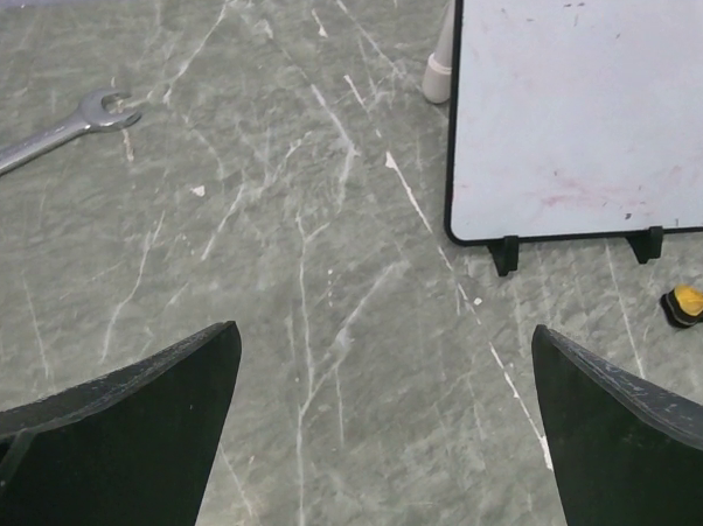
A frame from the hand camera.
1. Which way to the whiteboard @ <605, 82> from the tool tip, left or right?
Right.
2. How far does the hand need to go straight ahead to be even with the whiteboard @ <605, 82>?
31.0 centimetres.
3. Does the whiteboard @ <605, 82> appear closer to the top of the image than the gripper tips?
Yes.
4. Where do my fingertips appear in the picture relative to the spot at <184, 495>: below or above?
Above.
